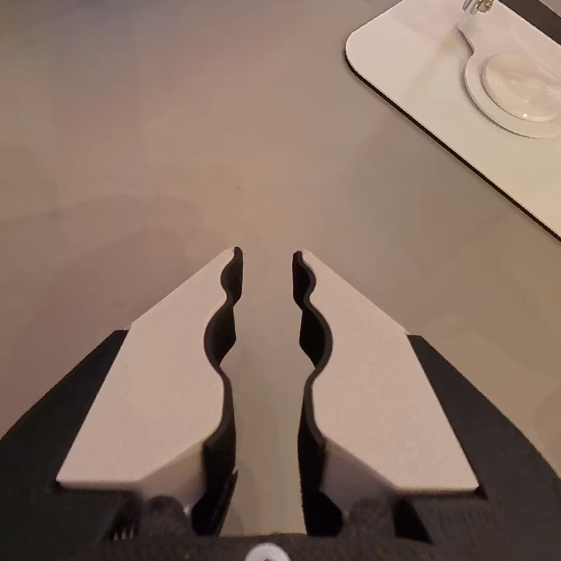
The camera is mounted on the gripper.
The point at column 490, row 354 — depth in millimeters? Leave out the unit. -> 219
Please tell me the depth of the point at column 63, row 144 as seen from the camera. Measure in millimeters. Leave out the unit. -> 218
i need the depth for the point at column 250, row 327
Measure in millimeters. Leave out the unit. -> 198
